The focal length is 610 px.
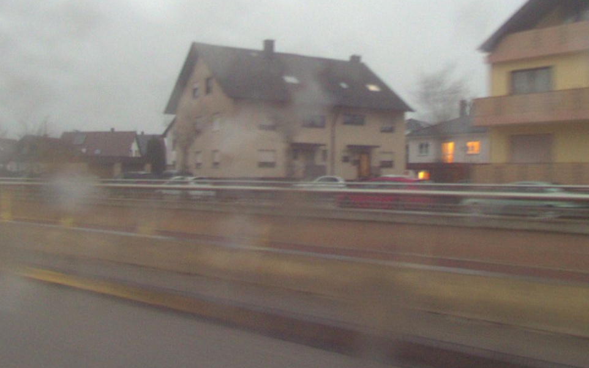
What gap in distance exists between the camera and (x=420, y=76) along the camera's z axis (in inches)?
723

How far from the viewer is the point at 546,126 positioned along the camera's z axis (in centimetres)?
2574

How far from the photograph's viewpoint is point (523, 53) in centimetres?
2601

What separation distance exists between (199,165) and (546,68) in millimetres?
28417

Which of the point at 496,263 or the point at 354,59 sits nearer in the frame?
the point at 496,263

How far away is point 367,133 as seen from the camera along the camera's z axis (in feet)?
158

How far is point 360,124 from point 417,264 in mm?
33948

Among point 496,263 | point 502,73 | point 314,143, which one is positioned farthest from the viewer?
point 314,143

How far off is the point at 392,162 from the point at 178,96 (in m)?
18.5

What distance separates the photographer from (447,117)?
17.6 m

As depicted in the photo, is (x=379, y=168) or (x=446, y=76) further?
(x=379, y=168)

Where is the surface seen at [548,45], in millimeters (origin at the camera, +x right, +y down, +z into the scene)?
(10459, -5565, 25239)

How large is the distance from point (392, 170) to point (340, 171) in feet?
16.6

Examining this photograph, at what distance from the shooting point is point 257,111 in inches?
1699

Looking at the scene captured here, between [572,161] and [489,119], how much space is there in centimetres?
360

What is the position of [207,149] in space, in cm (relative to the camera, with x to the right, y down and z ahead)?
(-663, -256, 4612)

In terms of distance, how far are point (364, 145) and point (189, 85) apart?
14.9 meters

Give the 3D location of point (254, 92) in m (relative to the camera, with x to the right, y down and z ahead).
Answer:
(-2.83, -6.29, 42.93)

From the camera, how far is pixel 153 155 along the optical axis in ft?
174

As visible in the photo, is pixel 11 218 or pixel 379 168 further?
pixel 379 168

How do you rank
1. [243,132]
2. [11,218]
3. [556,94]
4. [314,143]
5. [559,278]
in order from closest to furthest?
[11,218], [559,278], [556,94], [243,132], [314,143]

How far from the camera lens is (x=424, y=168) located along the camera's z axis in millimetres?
55105

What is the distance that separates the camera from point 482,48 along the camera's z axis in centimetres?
2708
